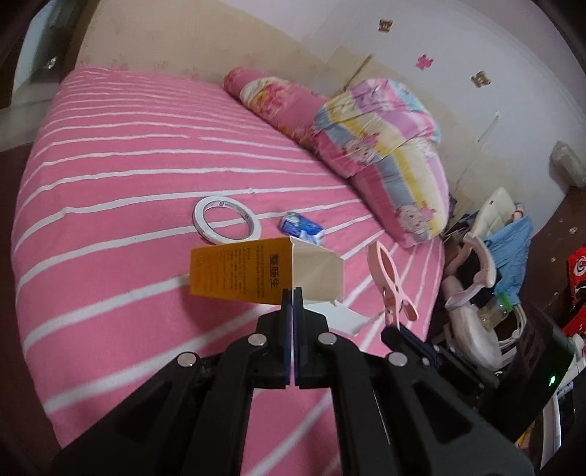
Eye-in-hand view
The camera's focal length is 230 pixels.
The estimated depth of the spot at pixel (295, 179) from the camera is 56cm.
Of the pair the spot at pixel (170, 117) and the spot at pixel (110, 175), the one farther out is the spot at pixel (170, 117).
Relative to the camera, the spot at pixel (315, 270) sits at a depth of 17cm.
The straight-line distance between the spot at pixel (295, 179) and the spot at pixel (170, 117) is 37cm.
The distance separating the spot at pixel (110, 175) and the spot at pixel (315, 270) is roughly 32cm.
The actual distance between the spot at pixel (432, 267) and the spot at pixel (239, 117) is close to 89cm.
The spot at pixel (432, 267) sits 71cm from the camera.
